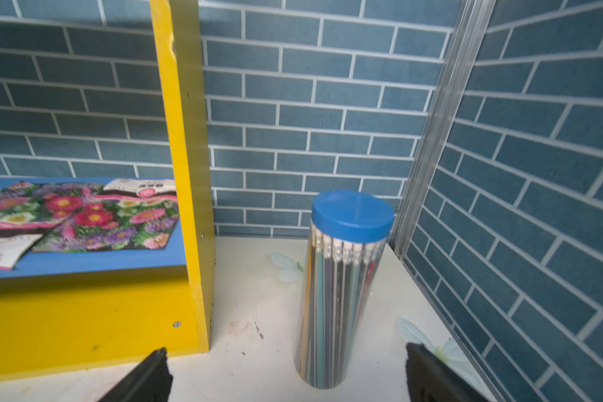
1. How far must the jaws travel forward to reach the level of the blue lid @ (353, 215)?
11.2 centimetres
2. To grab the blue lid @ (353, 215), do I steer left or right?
right
